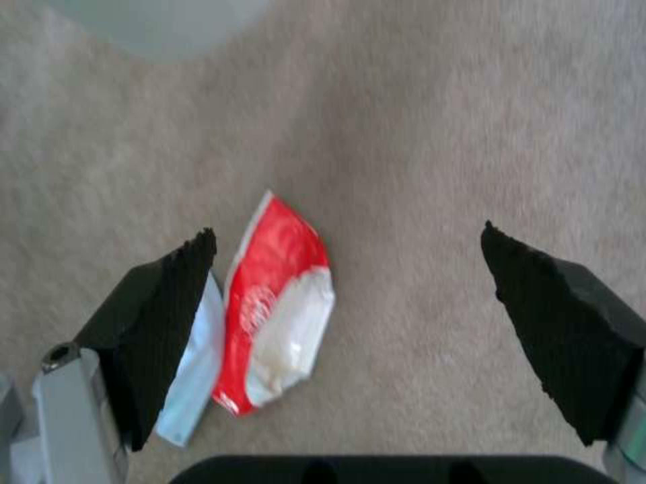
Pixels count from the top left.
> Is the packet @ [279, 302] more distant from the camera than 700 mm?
no
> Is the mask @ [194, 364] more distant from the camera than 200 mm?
yes
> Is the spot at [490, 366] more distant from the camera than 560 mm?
no
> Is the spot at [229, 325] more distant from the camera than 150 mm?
yes
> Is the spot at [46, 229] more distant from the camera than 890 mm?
no
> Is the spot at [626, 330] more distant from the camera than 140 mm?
no
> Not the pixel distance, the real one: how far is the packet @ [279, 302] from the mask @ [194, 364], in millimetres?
Between the packet @ [279, 302] and the mask @ [194, 364], the distance is 87 mm.
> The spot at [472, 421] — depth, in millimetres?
The depth of the spot at [472, 421] is 268 mm.
